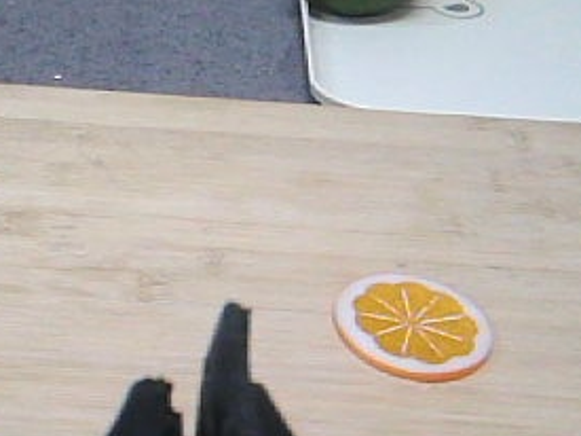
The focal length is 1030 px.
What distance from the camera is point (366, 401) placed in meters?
0.359

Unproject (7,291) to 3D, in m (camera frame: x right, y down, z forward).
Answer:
(-0.107, 0.028, 0.385)

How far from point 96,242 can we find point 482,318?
0.154 metres

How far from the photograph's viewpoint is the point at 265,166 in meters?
0.478

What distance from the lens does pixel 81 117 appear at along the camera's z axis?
0.497m

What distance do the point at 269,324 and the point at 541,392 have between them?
9.9cm

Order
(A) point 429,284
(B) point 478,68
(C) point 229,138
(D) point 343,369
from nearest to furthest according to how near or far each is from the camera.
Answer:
1. (D) point 343,369
2. (A) point 429,284
3. (C) point 229,138
4. (B) point 478,68

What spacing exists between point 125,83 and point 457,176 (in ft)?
0.636

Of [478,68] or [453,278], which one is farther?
[478,68]

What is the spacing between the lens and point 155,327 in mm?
378

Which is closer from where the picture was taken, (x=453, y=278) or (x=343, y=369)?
(x=343, y=369)

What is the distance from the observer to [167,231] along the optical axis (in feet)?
1.400

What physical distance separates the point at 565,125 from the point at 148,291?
0.829 ft

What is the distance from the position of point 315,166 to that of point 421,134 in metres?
0.065

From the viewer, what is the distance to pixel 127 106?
511 mm

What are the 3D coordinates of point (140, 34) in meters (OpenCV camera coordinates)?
(-0.090, -0.110, 0.620)

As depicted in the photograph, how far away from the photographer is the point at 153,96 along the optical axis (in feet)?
1.713

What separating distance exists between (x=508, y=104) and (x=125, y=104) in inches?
8.43

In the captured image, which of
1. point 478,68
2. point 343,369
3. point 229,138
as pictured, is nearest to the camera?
point 343,369

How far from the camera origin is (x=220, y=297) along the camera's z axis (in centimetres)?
39.6

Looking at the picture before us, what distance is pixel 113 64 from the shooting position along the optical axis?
58.5 cm

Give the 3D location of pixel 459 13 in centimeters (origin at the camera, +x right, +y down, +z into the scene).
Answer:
(10.9, -13.2, 68.5)
